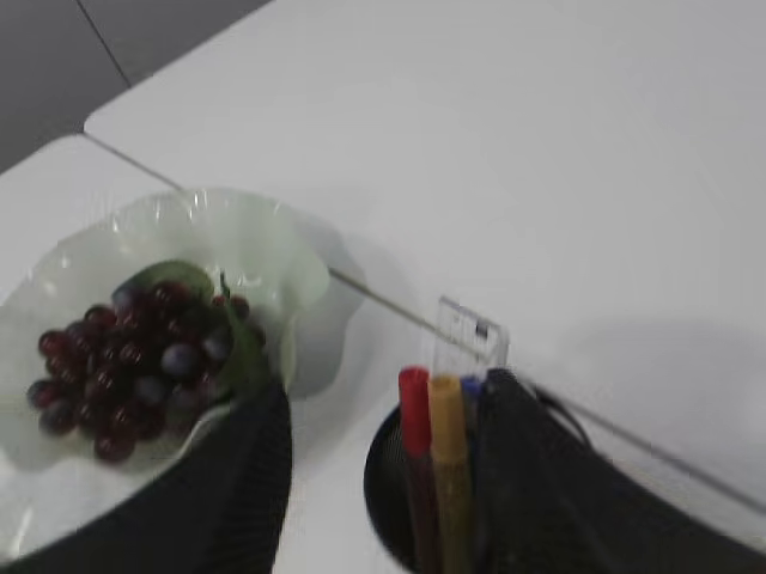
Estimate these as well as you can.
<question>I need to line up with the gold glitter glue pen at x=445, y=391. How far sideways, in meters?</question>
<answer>right 0.023m</answer>
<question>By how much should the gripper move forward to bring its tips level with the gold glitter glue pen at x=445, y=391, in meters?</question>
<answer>0.060m</answer>
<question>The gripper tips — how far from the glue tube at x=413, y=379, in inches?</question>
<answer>3.7in</answer>
